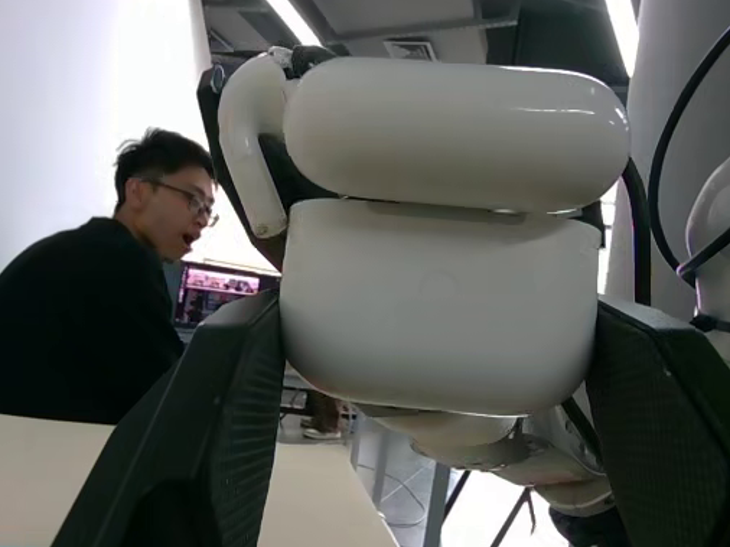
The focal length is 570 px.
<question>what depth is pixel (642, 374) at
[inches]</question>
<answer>Pixel (642, 374) sits about 2.9 in away.</answer>
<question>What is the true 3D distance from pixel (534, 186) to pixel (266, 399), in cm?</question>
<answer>It's about 4.8 cm.</answer>
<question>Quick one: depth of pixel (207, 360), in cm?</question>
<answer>Estimated at 7.2 cm.</answer>
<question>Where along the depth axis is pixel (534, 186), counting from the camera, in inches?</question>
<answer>Somewhere near 3.1 in.</answer>
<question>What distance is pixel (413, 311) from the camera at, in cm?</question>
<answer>Roughly 8.4 cm from the viewpoint.</answer>
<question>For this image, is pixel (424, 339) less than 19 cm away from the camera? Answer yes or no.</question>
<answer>Yes.</answer>
